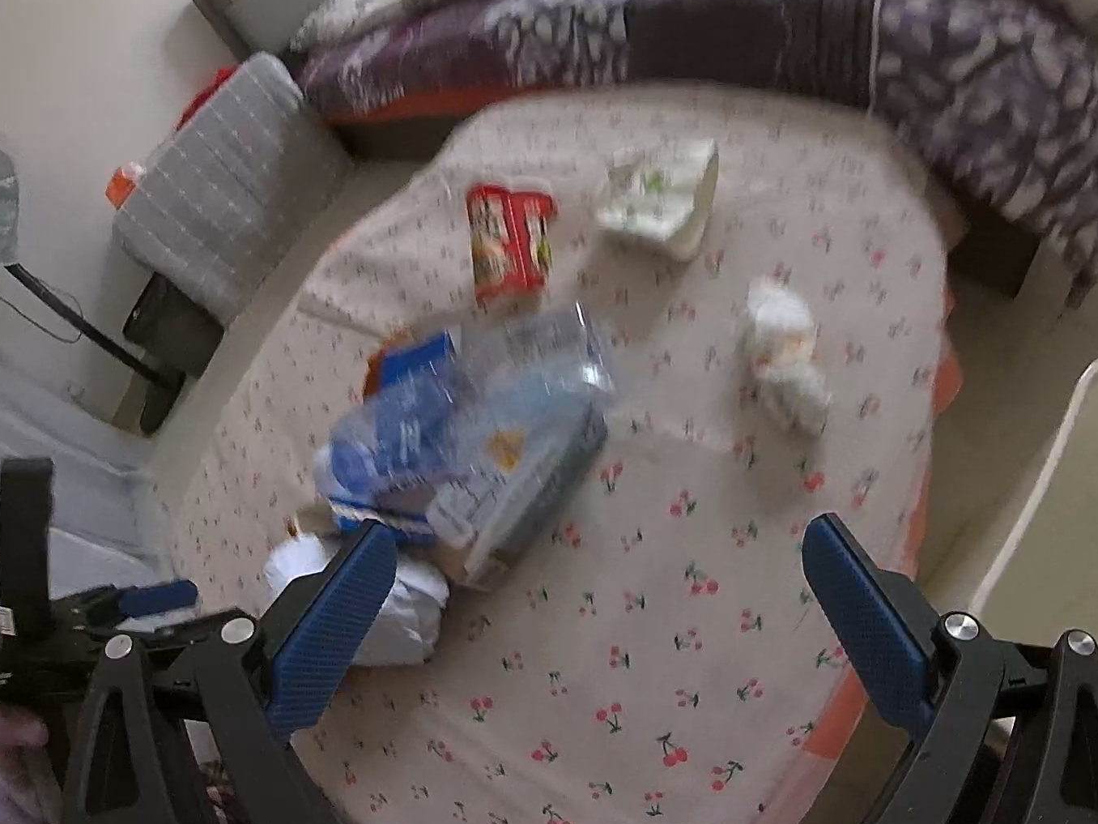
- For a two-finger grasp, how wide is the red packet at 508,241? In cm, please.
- 5.6 cm
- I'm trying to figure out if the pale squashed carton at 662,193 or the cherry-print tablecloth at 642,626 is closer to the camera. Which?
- the cherry-print tablecloth
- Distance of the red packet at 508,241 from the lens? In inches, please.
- 13.2 in
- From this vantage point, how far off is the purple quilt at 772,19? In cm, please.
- 36.0 cm
